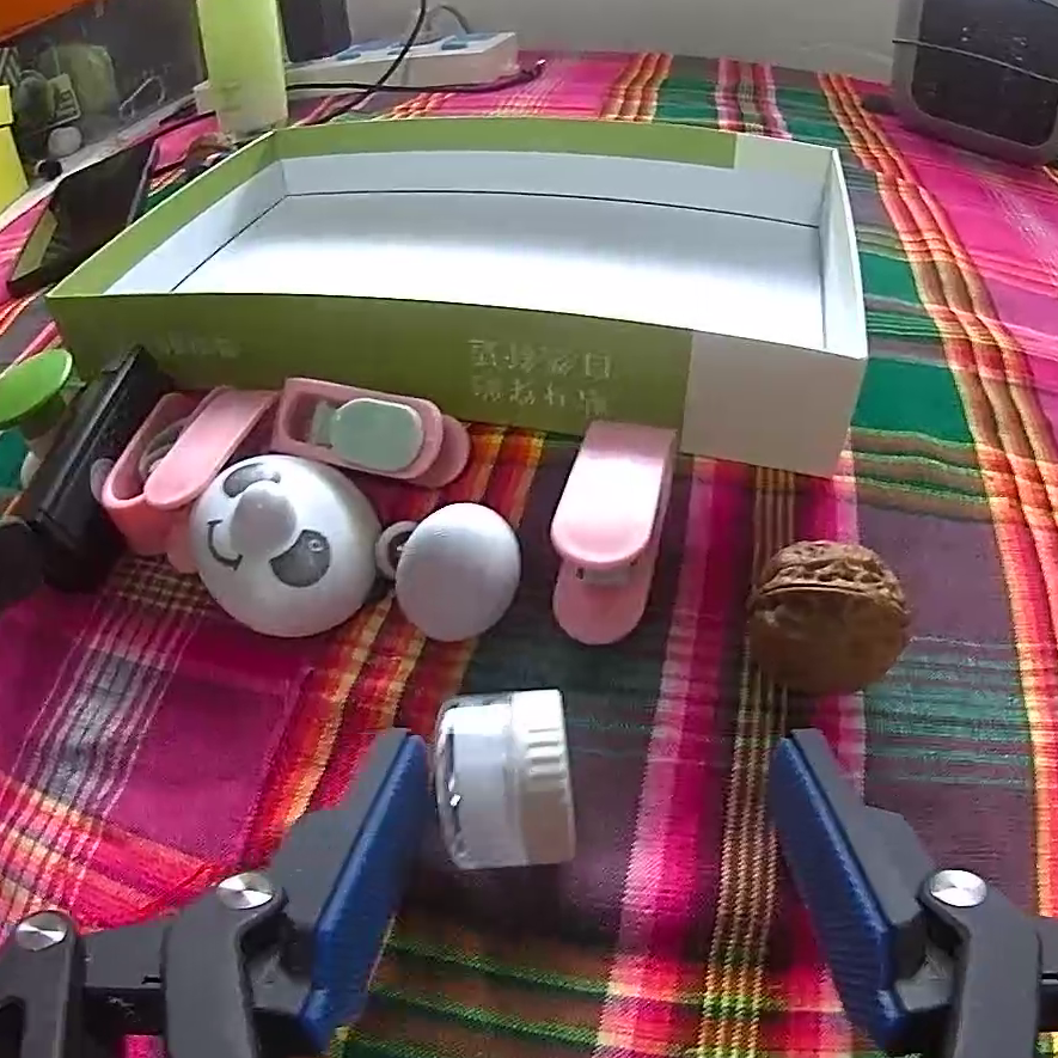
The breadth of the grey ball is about 26 millimeters.
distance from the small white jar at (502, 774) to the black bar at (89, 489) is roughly 127 millimeters
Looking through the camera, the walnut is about 122 millimeters away.
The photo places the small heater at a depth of 314 millimeters.
